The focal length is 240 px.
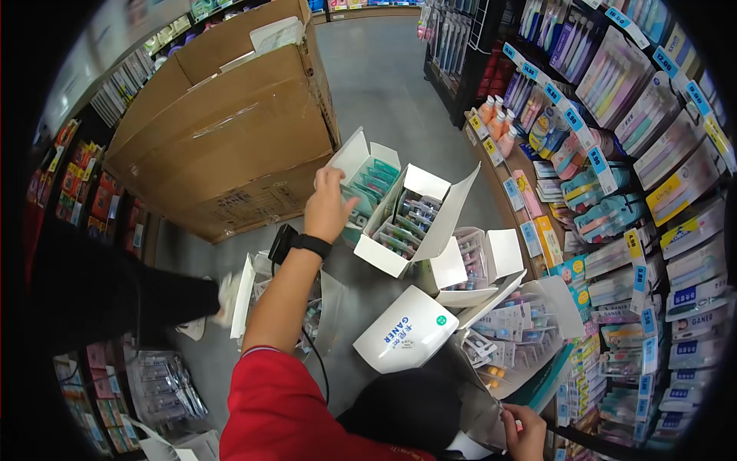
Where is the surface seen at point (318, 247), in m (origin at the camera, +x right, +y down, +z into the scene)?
(-0.105, 0.024, 0.368)

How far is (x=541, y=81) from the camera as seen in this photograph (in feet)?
1.33

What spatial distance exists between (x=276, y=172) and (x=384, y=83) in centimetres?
84.8

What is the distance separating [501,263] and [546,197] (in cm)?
37.0

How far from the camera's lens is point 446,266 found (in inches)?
17.07

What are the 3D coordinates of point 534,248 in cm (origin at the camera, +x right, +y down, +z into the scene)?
(42.8, 4.4, 57.2)

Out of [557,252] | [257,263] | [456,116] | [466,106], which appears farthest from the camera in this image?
[456,116]

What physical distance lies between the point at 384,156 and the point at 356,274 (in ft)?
1.27

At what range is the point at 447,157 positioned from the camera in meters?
0.83

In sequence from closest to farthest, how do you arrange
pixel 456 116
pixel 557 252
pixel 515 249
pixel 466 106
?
1. pixel 515 249
2. pixel 557 252
3. pixel 466 106
4. pixel 456 116

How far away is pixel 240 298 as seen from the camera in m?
0.43

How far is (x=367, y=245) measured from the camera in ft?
1.47

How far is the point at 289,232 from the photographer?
0.38 meters

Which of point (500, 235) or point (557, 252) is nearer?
point (500, 235)

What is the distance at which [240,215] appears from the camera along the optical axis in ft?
2.18

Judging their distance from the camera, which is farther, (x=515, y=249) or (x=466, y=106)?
(x=466, y=106)

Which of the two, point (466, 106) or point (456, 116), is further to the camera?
point (456, 116)

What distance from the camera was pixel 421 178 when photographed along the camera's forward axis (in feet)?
1.72

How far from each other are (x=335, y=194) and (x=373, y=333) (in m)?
0.27

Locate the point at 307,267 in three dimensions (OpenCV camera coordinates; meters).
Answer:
(-0.116, 0.052, 0.343)

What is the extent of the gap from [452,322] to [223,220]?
750 millimetres

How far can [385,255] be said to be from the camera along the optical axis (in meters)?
0.44

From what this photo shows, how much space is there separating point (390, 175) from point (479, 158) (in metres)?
0.43
